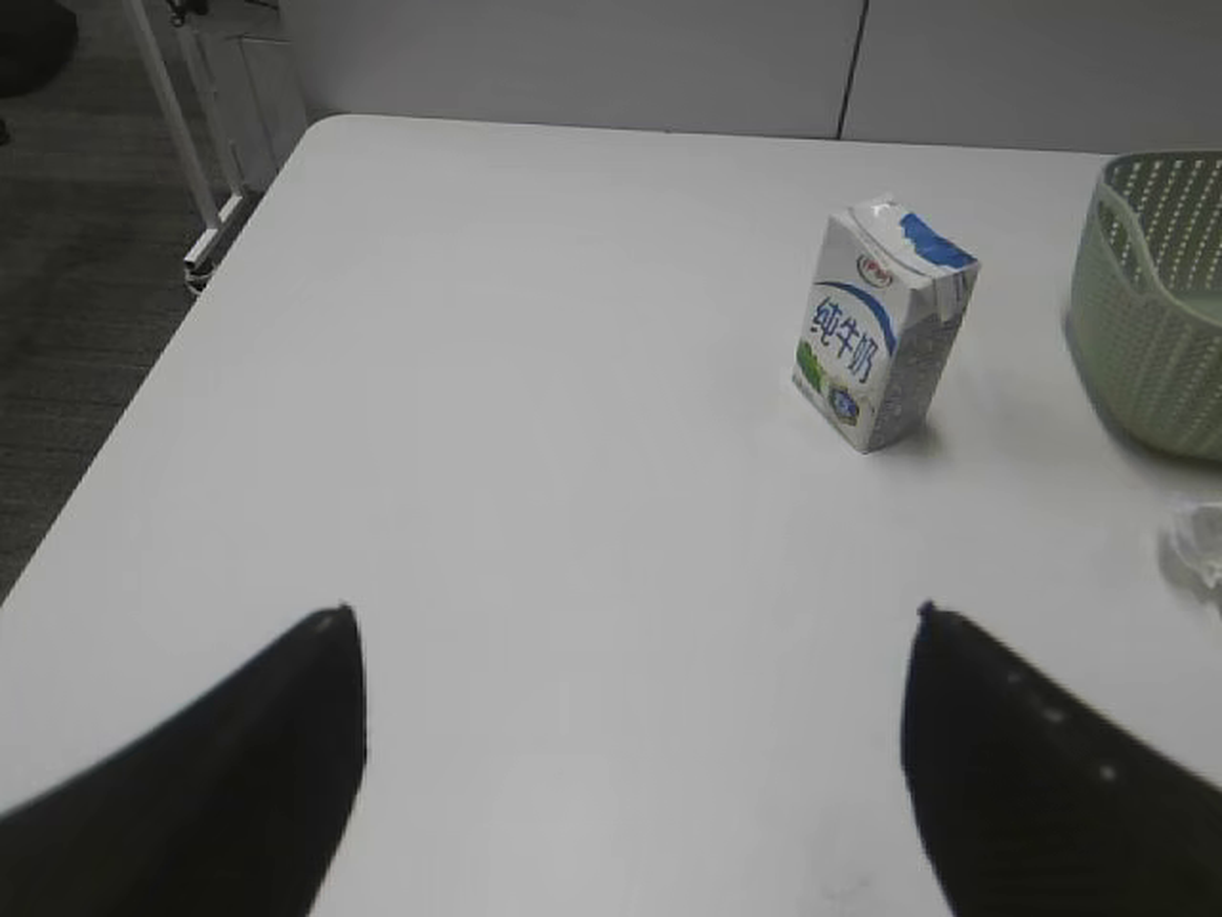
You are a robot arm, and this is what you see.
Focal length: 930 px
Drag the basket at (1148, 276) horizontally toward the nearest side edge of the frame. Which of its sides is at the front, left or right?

right

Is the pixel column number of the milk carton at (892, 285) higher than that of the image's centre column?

yes

